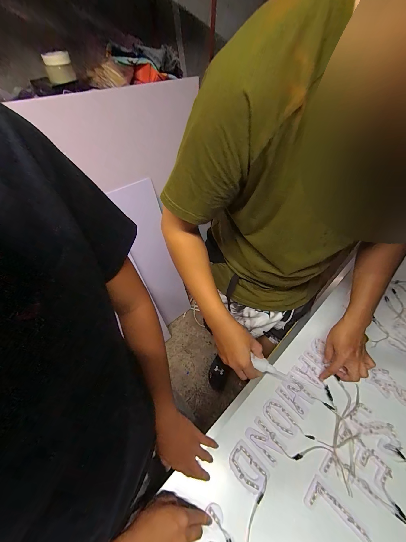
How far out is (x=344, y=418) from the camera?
50.9 cm

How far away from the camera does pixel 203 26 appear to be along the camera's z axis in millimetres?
1309

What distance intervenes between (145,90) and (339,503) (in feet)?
4.671

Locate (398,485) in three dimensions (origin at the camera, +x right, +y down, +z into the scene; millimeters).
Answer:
(401, 440, 439)

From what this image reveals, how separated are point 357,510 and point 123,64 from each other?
5.708 feet

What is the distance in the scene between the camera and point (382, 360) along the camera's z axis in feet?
1.969

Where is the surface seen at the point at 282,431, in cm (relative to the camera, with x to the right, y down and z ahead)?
(18.2, 36.8, 49.1)

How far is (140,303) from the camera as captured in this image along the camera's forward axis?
375mm

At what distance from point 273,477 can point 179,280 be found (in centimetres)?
102.7

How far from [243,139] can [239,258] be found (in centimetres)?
30.1

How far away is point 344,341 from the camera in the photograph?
518mm

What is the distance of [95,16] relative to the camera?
42.61 inches

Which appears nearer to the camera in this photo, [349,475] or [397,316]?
[349,475]

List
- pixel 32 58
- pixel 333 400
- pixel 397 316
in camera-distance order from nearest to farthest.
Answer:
pixel 333 400 < pixel 397 316 < pixel 32 58

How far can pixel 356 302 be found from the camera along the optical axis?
506mm

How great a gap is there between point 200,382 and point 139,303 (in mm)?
1067

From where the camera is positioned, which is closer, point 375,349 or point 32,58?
point 375,349

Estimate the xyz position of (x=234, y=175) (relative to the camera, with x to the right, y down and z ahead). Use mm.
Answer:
(44, -133, 299)

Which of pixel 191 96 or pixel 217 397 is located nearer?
pixel 191 96

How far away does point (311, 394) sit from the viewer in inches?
21.27

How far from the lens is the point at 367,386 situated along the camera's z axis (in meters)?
0.554

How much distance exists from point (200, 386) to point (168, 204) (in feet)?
3.852

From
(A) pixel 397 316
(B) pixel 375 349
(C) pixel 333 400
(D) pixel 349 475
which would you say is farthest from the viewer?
(A) pixel 397 316
